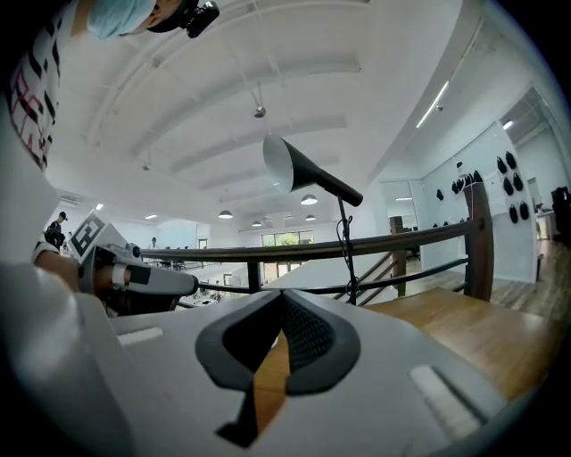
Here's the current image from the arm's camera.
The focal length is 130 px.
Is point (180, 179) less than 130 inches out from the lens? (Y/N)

N

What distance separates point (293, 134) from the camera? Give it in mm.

Around 3582 millimeters.

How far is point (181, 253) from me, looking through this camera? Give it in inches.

That's 38 inches.

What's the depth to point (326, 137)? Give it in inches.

That's 144 inches.

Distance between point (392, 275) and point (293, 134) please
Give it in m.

They're about 4.32 meters apart.

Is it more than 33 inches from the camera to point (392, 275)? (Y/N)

Y

